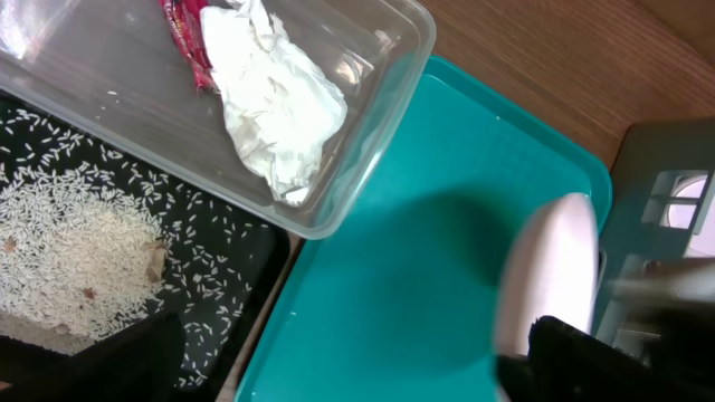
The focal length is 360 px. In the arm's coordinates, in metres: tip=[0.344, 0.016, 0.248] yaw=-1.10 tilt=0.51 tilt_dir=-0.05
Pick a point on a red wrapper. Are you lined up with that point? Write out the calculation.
Red wrapper: pixel (180, 26)
Spot straight below the gripper: (285, 232)
Offset right in the image ~ -0.083 m
Offset up in the image ~ 0.161 m
Image right, in the arm's axes = (cos(yaw), sin(yaw)) = (cos(-1.10), sin(-1.10)) = (0.454, -0.891)
Image up, in the arm's axes = (-sin(yaw), cos(yaw)) = (0.891, 0.454)
Move = offset right * image right + offset up * image up = -0.083 * (0.454, -0.891) + 0.161 * (0.891, 0.454) = (0.106, 0.147) m
New position = tip + move = (0.344, 0.016) + (0.106, 0.147) = (0.450, 0.163) m
Length of the move = sqrt(0.106**2 + 0.147**2) = 0.181 m
Lined up (within 0.02 m)? 0.181 >= 0.02, so no
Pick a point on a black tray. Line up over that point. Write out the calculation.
Black tray: pixel (257, 250)
Spot straight below the gripper: (285, 232)
Offset right in the image ~ -0.025 m
Offset up in the image ~ -0.018 m
Image right, in the arm's axes = (cos(yaw), sin(yaw)) = (cos(-1.10), sin(-1.10)) = (0.454, -0.891)
Image up, in the arm's axes = (-sin(yaw), cos(yaw)) = (0.891, 0.454)
Move = offset right * image right + offset up * image up = -0.025 * (0.454, -0.891) + (-0.018) * (0.891, 0.454) = (-0.027, 0.014) m
New position = tip + move = (0.344, 0.016) + (-0.027, 0.014) = (0.317, 0.030) m
Length of the move = sqrt((-0.027)**2 + 0.014**2) = 0.030 m
Lined up before moving (within 0.02 m)? 0.030 >= 0.02, so no
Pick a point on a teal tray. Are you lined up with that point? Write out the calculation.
Teal tray: pixel (378, 333)
Spot straight below the gripper: (285, 232)
Offset right in the image ~ 0.094 m
Offset up in the image ~ -0.105 m
Image right, in the arm's axes = (cos(yaw), sin(yaw)) = (cos(-1.10), sin(-1.10)) = (0.454, -0.891)
Image up, in the arm's axes = (-sin(yaw), cos(yaw)) = (0.891, 0.454)
Move = offset right * image right + offset up * image up = 0.094 * (0.454, -0.891) + (-0.105) * (0.891, 0.454) = (-0.051, -0.131) m
New position = tip + move = (0.344, 0.016) + (-0.051, -0.131) = (0.293, -0.115) m
Length of the move = sqrt((-0.051)**2 + (-0.131)**2) = 0.141 m
Lined up (within 0.02 m)? 0.141 >= 0.02, so no
